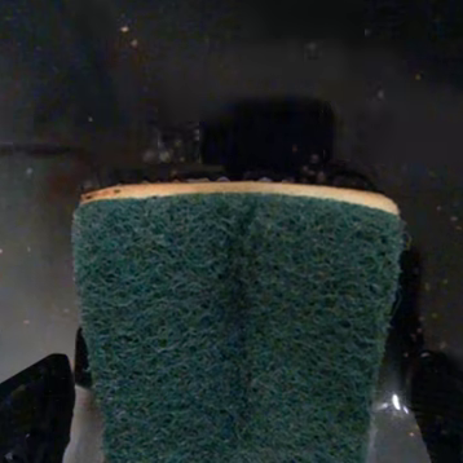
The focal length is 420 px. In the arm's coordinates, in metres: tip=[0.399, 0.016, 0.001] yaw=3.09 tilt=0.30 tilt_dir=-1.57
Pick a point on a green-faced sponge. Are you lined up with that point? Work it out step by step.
Green-faced sponge: pixel (238, 322)
Going straight down, the gripper lands at: (239, 379)
Error right in the picture ≈ 0.001 m
Error up in the picture ≈ 0.019 m
Picture right, in the arm's axes = (cos(yaw), sin(yaw)) = (cos(3.09), sin(3.09)) = (-0.999, 0.052)
Picture up, in the arm's axes = (-sin(yaw), cos(yaw)) = (-0.052, -0.999)
Move = error right * picture right + error up * picture up = 0.001 * (-0.999, 0.052) + 0.019 * (-0.052, -0.999) = (-0.002, -0.019) m
New position = tip + move = (0.399, 0.016) + (-0.002, -0.019) = (0.397, -0.003) m
Distance to move = sqrt((-0.002)^2 + (-0.019)^2) = 0.019 m
Lined up (within 0.02 m)? 0.019 < 0.02, so yes
